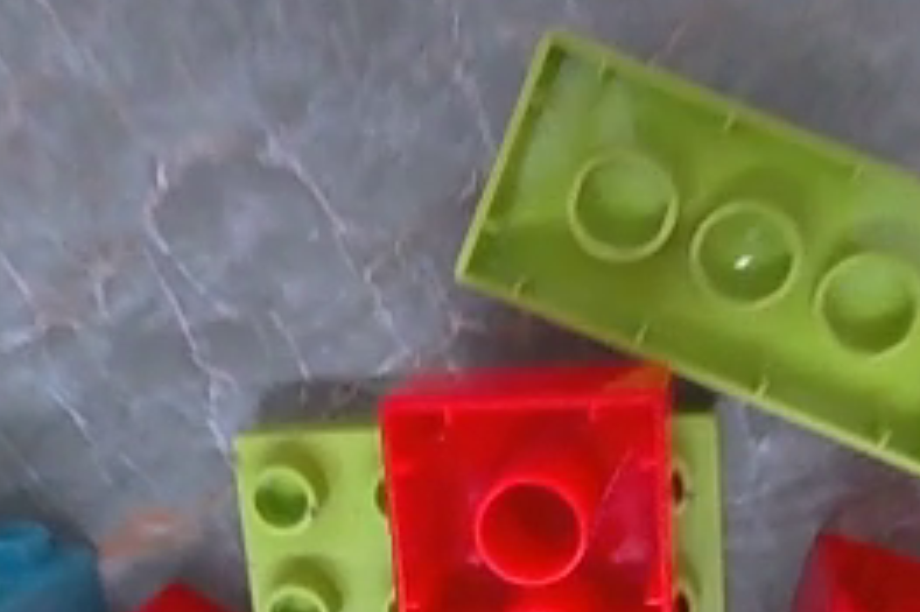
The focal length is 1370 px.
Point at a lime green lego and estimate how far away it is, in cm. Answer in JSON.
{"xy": [820, 285], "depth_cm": 16.3}
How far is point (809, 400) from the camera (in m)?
0.168
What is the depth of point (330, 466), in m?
0.179
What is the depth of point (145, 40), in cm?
17.8
